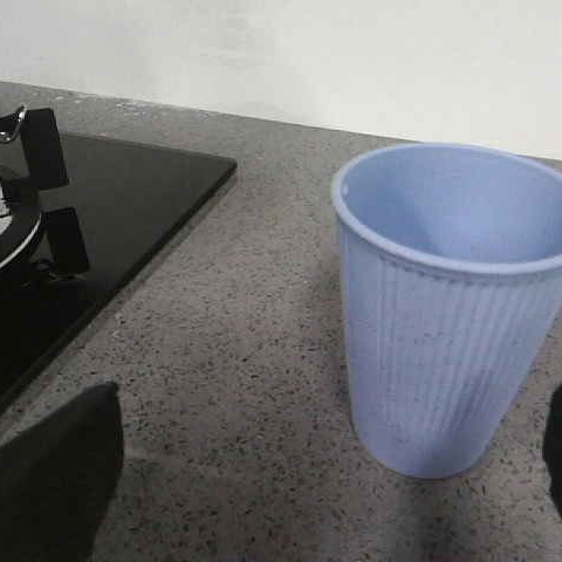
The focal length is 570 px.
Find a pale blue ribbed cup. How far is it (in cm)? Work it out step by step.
Pixel: (465, 240)
Opposite edges: (461, 145), (487, 442)
Size in the image = √((487 - 461)² + (442 - 145)²) = 298 px
Actual size ≈ 10.6 cm
Distance = focal length · actual size / size in the image = 570 · 10.6 / 298 = 20.3 cm
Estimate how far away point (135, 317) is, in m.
0.282
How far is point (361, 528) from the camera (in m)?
0.199
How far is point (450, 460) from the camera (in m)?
0.206
